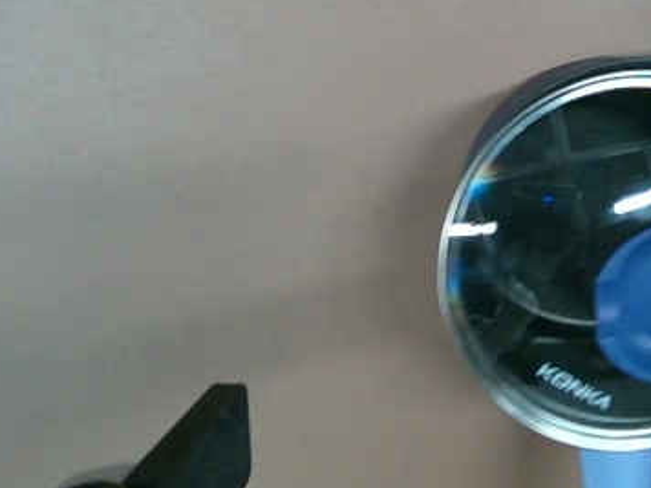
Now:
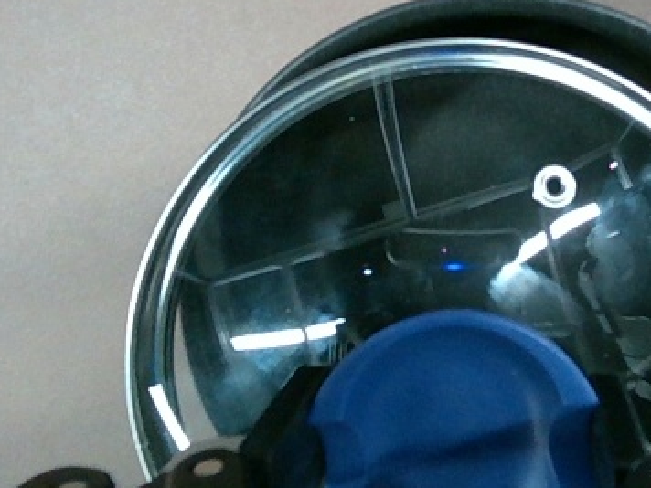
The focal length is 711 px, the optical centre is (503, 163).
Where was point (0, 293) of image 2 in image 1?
[222, 223]
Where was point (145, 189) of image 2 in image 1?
[348, 153]
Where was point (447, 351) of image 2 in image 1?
out of view
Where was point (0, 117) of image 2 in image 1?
[244, 94]
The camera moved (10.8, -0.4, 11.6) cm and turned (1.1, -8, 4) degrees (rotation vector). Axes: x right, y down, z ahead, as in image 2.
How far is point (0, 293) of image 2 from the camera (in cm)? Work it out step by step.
Match in image 1: (222, 223)
Lens distortion: small
Without the rotation = (222, 223) rotated by (-1.1, 8, -4) degrees = (336, 249)
Parallax in x = 336 − 0 = 336 px
Pixels from centre = 336 − 503 = -167 px
Depth = (focal length × move right − pixels from centre × move ahead) ÷ parallax = (711 × 10.8 − (-167) × 11.6) ÷ 336 = (7678.8 − (-1937.2)) ÷ 336 = 9616 ÷ 336 = 28.6 cm
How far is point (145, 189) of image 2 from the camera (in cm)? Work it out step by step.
Match in image 1: (348, 153)
Lens distortion: small
Without the rotation = (348, 153) rotated by (-1.1, 8, -4) degrees = (450, 174)
Parallax in x = 450 − 145 = 305 px
Pixels from centre = 450 − 503 = -53 px
Depth = (focal length × move right − pixels from centre × move ahead) ÷ parallax = (711 × 10.8 − (-53) × 11.6) ÷ 305 = (7678.8 − (-614.8)) ÷ 305 = 8293.6 ÷ 305 = 27.2 cm
